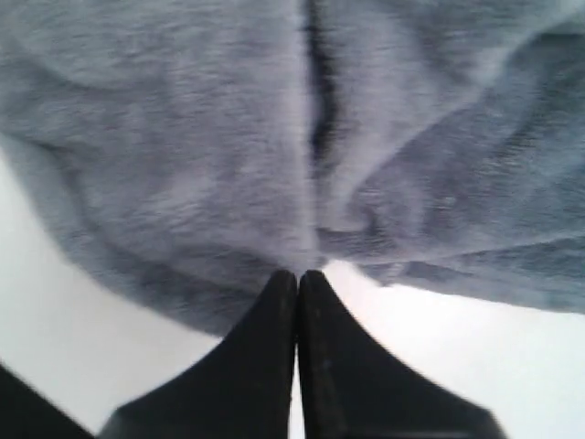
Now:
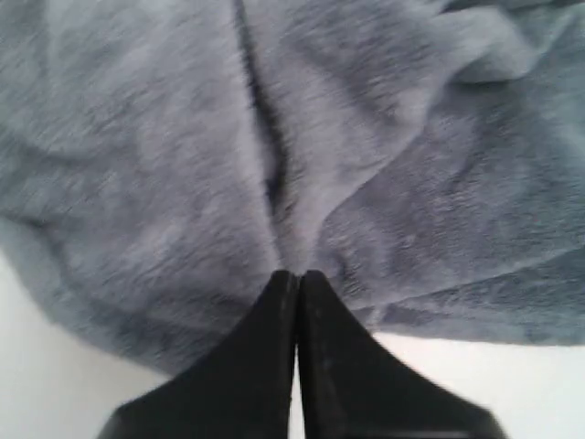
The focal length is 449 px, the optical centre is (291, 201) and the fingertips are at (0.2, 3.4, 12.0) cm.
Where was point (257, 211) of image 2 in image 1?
[298, 174]
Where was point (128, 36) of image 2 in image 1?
out of view
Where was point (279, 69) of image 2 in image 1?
[344, 12]
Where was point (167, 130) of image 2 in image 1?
[207, 73]
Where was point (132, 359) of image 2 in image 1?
[153, 311]
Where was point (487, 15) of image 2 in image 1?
out of view
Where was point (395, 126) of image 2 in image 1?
[462, 86]
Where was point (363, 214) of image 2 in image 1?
[404, 170]
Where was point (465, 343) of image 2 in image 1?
[484, 301]
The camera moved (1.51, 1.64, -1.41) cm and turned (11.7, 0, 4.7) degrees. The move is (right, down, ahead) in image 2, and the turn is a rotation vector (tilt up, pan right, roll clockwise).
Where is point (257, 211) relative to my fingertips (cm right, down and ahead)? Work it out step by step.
Same point in image 1: (298, 174)
Lens distortion: small
Without the rotation = (298, 174) rotated by (-11.7, 0, -4.7) degrees = (300, 266)
Disparity in y = 266 - 211 = 55 px
Pixels from centre = 266 - 201 = 65 px
Depth = (focal length * move down - pixels from centre * move ahead) / disparity = (449 * 1.64 - 65 * (-1.41)) / 55 = (736.36 - (-91.65)) / 55 = 828.01 / 55 = 15.1 cm
Right of the camera = (x - centre x) * depth / focal length = (257 - 291) * 15.1 / 449 = -1.1 cm
Down from the camera = (y - centre y) * depth / focal length = (211 - 201) * 15.1 / 449 = 0.3 cm
From the fingertips = (right, down, depth) - fingertips = (-1.1, 0.3, 15.1) - (0.2, 3.4, 12.0) = (-1.3, -3.1, 3.1) cm
Between the fingers? no
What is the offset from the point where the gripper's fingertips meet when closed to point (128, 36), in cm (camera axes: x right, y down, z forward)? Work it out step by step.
Same point in image 1: out of view, so can't triangulate
Estimated depth: about 15.2 cm
Right of the camera = (x - centre x) * depth / focal length = (128 - 291) * 15.2 / 449 = -5.5 cm
Down from the camera = (y - centre y) * depth / focal length = (36 - 201) * 15.2 / 449 = -5.6 cm
From the fingertips = (right, down, depth) - fingertips = (-5.5, -5.6, 15.2) - (0.2, 3.4, 12.0) = (-5.7, -9.0, 3.2) cm
Between the fingers? no
